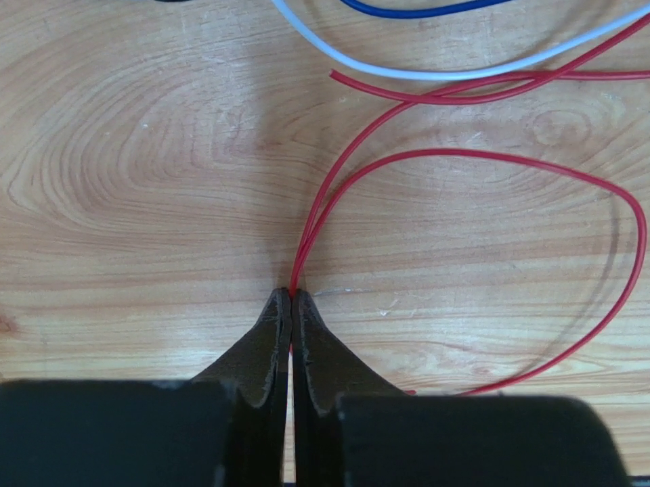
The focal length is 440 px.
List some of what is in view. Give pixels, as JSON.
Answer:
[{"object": "red cable", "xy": [571, 172]}]

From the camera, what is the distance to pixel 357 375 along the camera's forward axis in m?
0.079

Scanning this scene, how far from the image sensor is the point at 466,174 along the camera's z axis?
12.6 centimetres

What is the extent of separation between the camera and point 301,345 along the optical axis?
0.094 meters

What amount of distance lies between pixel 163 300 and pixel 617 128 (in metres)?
0.146

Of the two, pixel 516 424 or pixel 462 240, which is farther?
pixel 462 240

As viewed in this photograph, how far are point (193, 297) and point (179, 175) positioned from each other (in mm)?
46

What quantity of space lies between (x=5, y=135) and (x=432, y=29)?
121 mm

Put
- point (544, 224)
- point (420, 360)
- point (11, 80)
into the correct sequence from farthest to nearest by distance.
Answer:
point (420, 360) → point (544, 224) → point (11, 80)

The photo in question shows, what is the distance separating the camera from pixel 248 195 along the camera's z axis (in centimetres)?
13.0

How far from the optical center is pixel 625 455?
0.636 feet

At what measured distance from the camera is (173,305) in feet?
0.502

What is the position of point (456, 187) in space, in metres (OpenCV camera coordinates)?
(0.037, -0.016, 0.128)

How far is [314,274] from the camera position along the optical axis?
0.145 metres

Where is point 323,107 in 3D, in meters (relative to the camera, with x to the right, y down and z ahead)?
(-0.001, -0.036, 0.116)

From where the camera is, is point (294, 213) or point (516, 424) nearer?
point (516, 424)

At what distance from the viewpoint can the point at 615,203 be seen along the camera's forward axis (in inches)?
5.13
